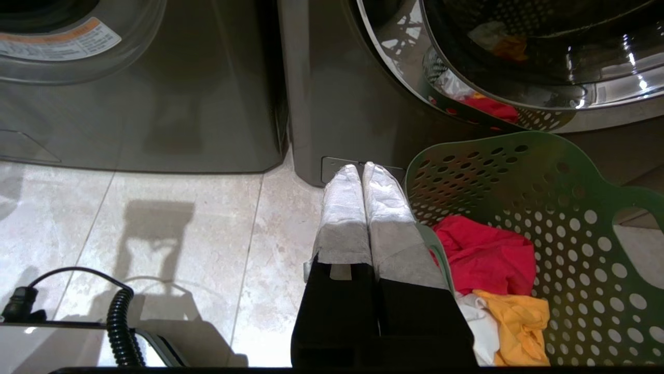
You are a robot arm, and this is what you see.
How far away from the viewer does the point at (383, 24) sit? (Unit: cm) Say it as you would aloud.
Thirty-six centimetres.
What's the front-to-back distance from the point at (530, 309) to the point at (658, 272), relative to the camera? (Unit: cm) Say it as you would aloud.
Sixteen centimetres.
which one closer to camera, the point at (558, 263) or the point at (66, 246)?
The point at (558, 263).
Estimate depth: the point at (539, 192). (Unit: cm) Say it as you would aloud.
Fifty-five centimetres.
Is the point at (152, 336) in excess of 30 centimetres from the lens? True or false?
True.
Could you work out the distance between the point at (539, 192) and the point at (66, 246)? (Unit: cm) Say it as you would aloud.
Ninety centimetres.
